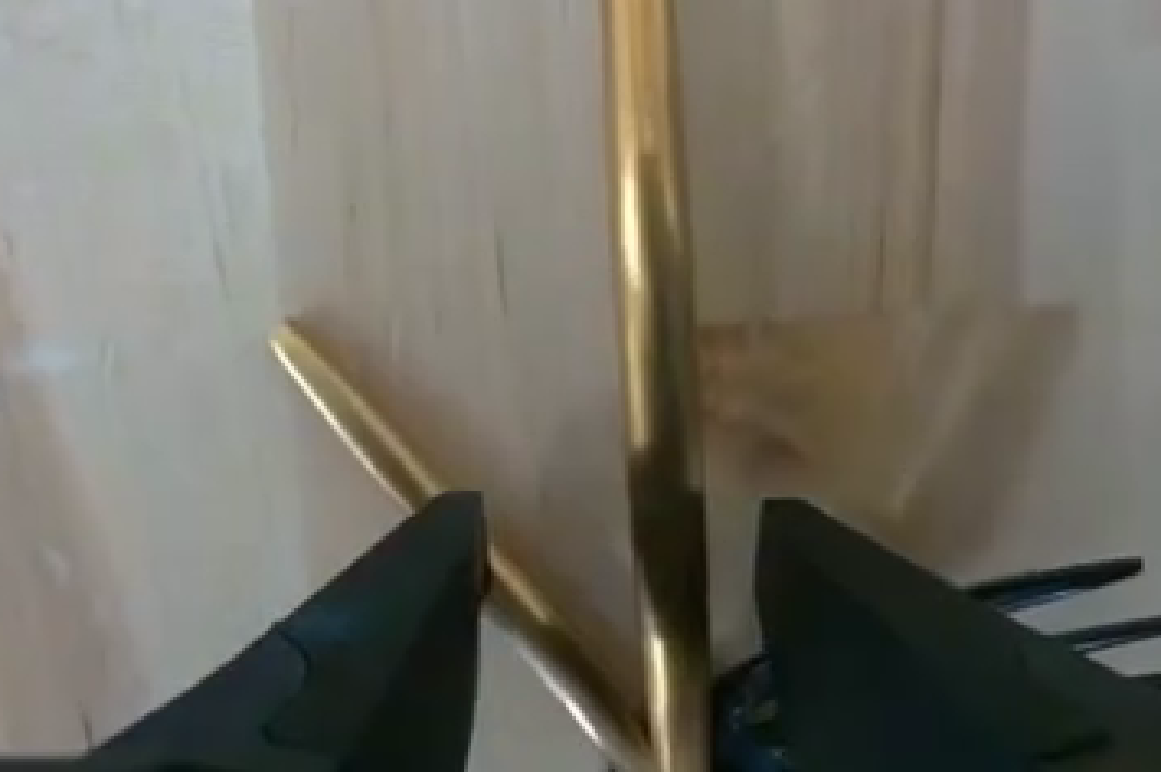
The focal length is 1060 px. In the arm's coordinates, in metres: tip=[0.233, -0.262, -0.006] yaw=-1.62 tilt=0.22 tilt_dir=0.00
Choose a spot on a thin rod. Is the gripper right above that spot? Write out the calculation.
Thin rod: at (583, 678)
Spot straight below the gripper: (621, 541)
Offset right in the picture ≈ -0.004 m
Offset up in the picture ≈ -0.013 m
Picture right, in the arm's axes = (cos(yaw), sin(yaw)) = (cos(-1.62), sin(-1.62)) = (-0.049, -0.999)
Picture up, in the arm's axes = (-sin(yaw), cos(yaw)) = (0.999, -0.049)
Move = offset right × picture right + offset up × picture up = -0.004 × (-0.049, -0.999) + (-0.013) × (0.999, -0.049) = (-0.013, 0.005) m
Target = tip + move = (0.233, -0.262) + (-0.013, 0.005) = (0.220, -0.257) m
Length of the move = √((-0.013)² + 0.005²) = 0.014 m
Lined up (within 0.02 m)? 0.014 < 0.02, so yes
